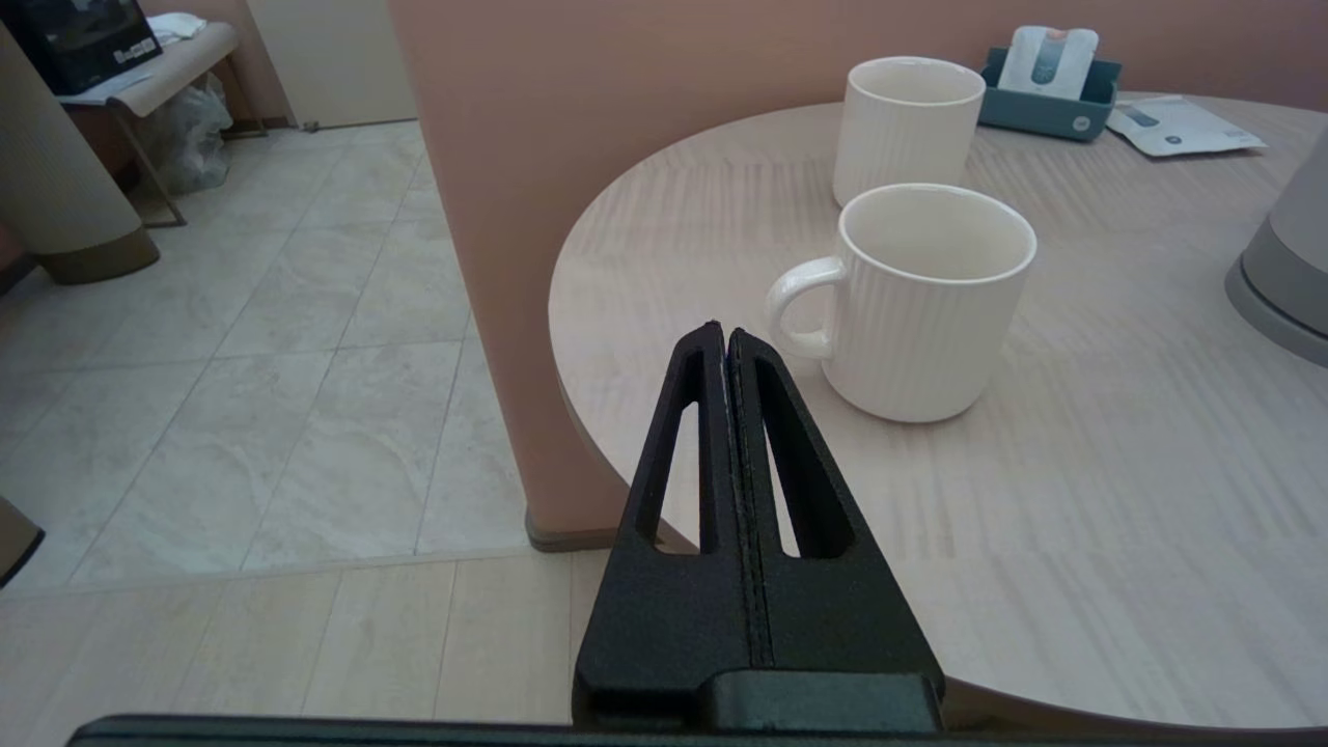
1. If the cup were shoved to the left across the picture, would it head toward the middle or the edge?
The middle.
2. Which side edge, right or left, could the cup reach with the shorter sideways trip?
Right.
